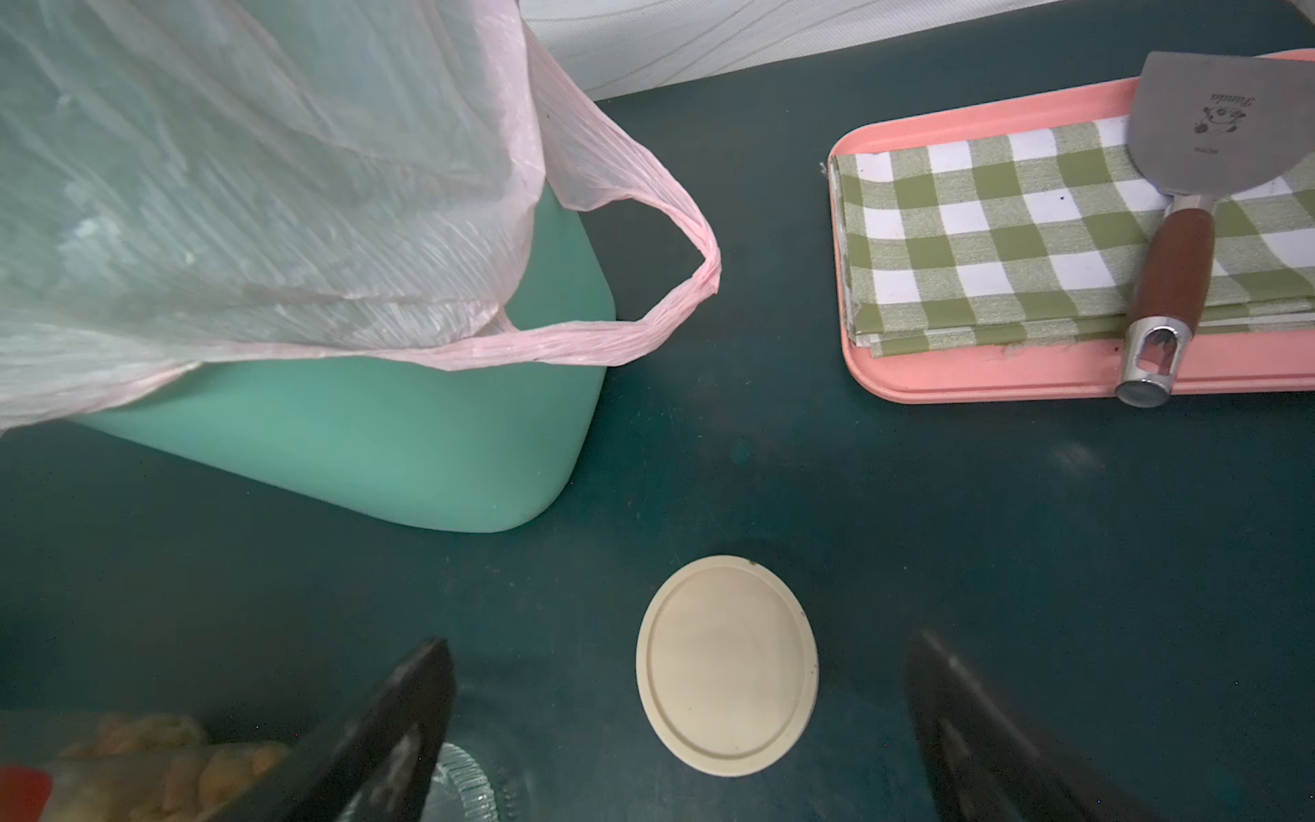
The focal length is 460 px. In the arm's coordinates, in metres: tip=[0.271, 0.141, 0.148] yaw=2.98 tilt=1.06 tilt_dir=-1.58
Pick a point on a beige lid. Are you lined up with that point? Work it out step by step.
Beige lid: pixel (726, 667)
Where the gripper would land if it went straight down: (751, 693)
Gap right in the picture ≈ -0.010 m
Gap up in the picture ≈ 0.009 m
Picture right, in the arm's axes = (cos(yaw), sin(yaw)) = (cos(2.98), sin(2.98)) = (-0.987, 0.161)
Picture up, in the arm's axes = (-sin(yaw), cos(yaw)) = (-0.161, -0.987)
Move = gap right * picture right + gap up * picture up = -0.010 * (-0.987, 0.161) + 0.009 * (-0.161, -0.987) = (0.008, -0.010) m
New position = tip + move = (0.271, 0.141) + (0.008, -0.010) = (0.279, 0.131) m
Length of the move = sqrt(0.008^2 + (-0.010)^2) = 0.013 m
Lined up (within 0.02 m)? 0.013 < 0.02, so yes
